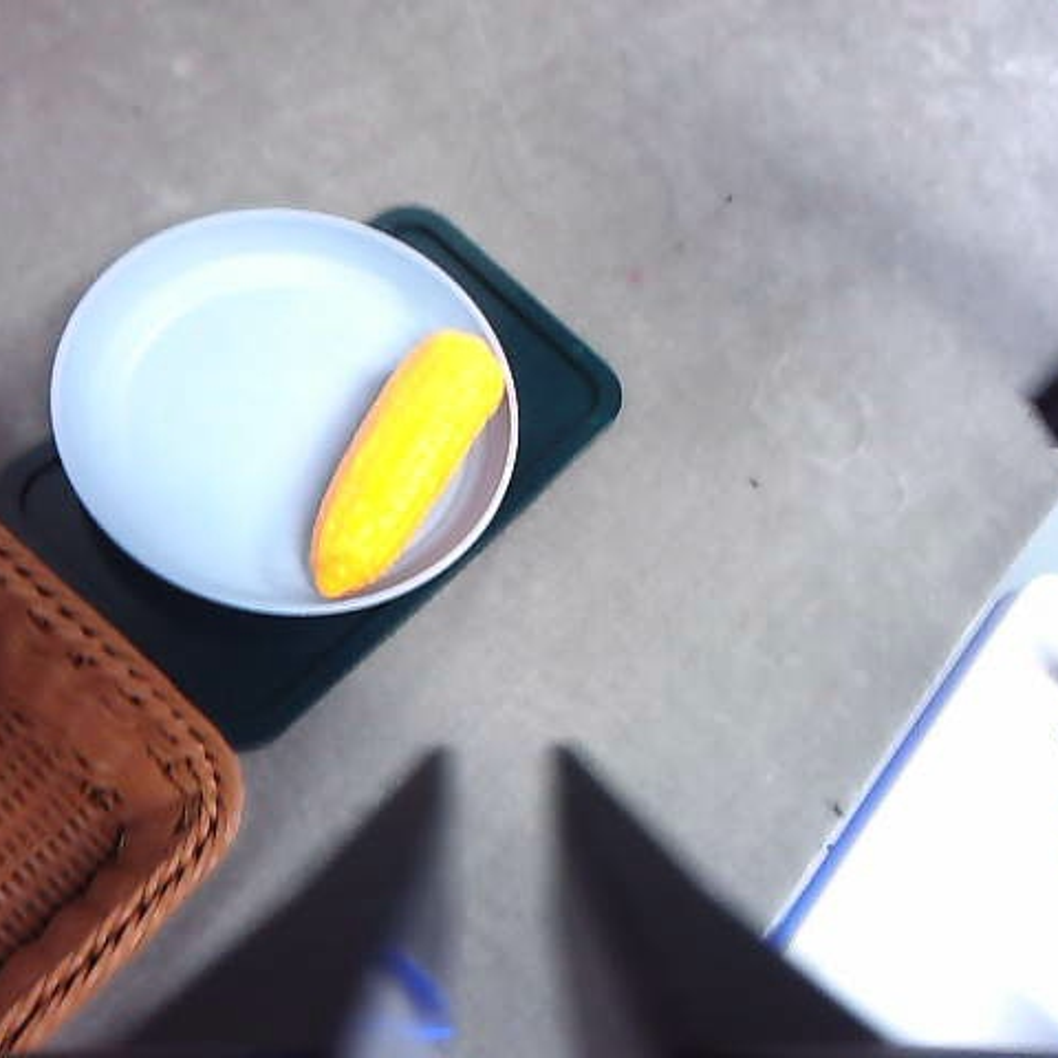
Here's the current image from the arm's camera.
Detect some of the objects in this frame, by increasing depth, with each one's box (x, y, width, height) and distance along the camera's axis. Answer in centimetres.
yellow toy corn: [311, 331, 194, 266], 44.1 cm
light blue plate: [51, 209, 467, 406], 47.0 cm

